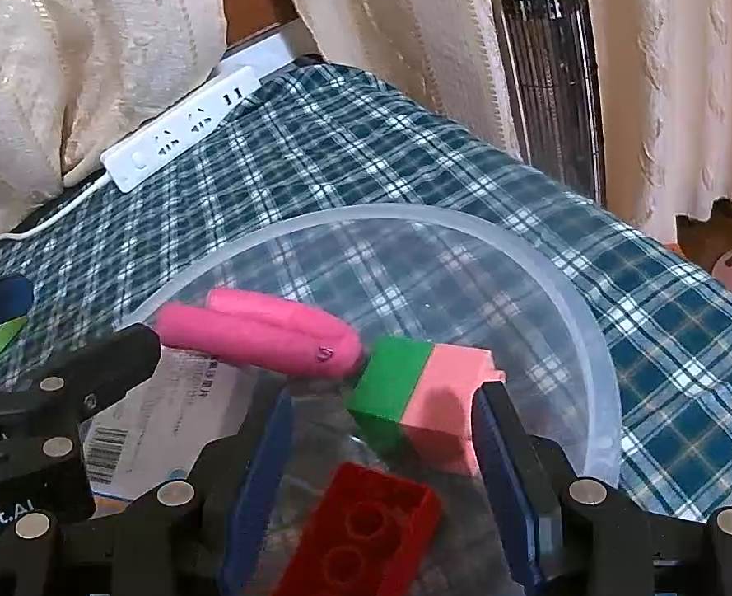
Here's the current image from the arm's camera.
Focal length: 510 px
Give me the range from the camera to the spot at pixel (378, 451). (in inches)
about 6.9 inches
Compute the depth of the spot at pixel (95, 150) in camera coordinates. (in inches)
about 18.8 inches
Need depth of the spot at pixel (329, 261) from the camera. (in inches)
about 10.4 inches
